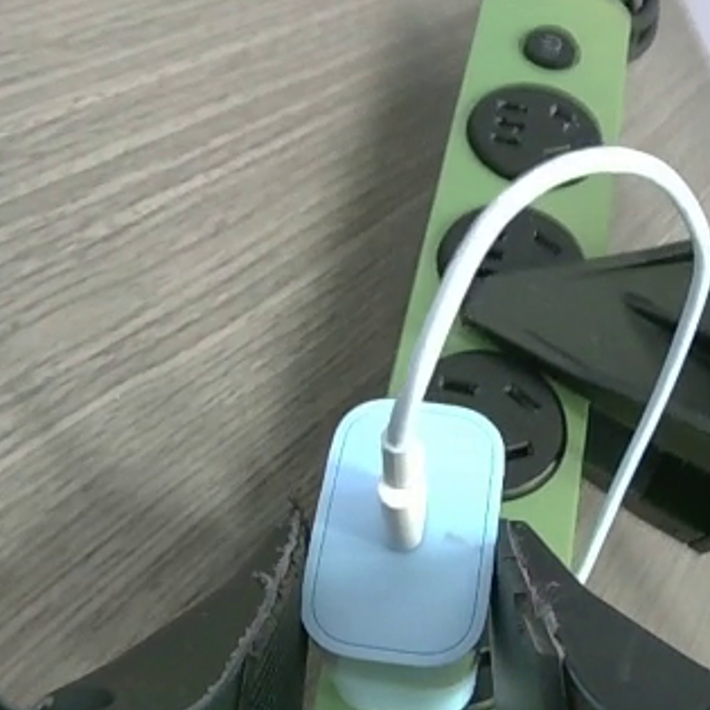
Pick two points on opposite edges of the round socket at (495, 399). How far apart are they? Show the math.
Real size ≈ 3.4 cm
Endpoints: (461, 354), (553, 474)
Size in pixels = sqrt((553 - 461)^2 + (474 - 354)^2) = 151 px
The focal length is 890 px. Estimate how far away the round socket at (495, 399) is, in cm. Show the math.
Distance from the camera = focal length * real size / size in pixels = 890 * 3.4 / 151 = 20.0 cm
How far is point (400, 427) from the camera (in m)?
0.117
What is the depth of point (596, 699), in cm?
7.3
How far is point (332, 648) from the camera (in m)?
0.121
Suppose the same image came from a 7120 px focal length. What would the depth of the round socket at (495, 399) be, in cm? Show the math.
Distance from the camera = focal length * real size / size in pixels = 7120 * 3.4 / 151 = 160.3 cm
